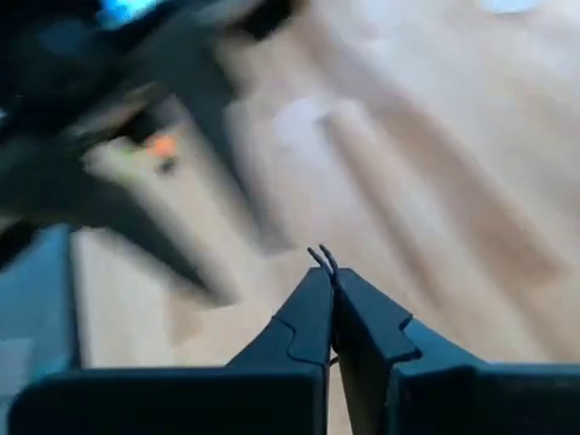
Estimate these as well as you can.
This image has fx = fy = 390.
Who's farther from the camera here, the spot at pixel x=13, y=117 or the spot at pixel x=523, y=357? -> the spot at pixel x=523, y=357
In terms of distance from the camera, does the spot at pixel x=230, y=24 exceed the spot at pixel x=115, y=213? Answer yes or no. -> yes
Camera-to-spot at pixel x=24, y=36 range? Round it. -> roughly 0.13 m
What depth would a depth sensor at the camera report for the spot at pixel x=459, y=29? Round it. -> roughly 0.36 m
